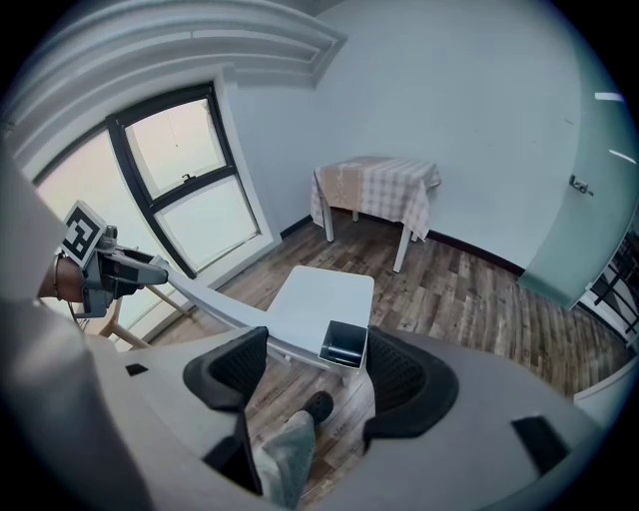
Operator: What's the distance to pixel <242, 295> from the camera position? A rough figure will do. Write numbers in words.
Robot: forty-eight inches
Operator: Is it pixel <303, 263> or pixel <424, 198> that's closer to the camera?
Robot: pixel <424, 198>
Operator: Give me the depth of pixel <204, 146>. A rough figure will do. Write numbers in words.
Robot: forty inches
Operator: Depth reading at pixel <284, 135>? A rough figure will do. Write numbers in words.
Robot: forty-nine inches
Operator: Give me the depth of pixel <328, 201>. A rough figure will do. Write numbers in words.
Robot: forty-seven inches
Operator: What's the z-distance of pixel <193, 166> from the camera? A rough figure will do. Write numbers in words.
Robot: forty-one inches
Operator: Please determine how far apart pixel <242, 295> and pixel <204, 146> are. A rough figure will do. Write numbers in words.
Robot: fifty-six inches
